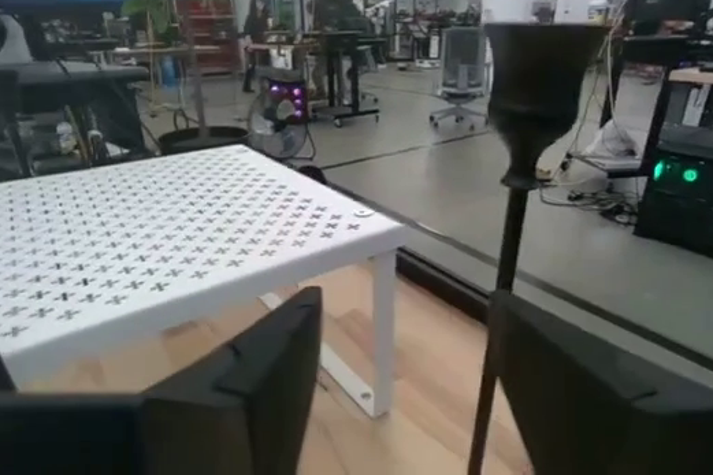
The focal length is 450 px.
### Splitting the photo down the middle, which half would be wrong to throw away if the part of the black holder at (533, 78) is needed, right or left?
Right.

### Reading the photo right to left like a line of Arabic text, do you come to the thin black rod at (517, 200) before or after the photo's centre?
Before.

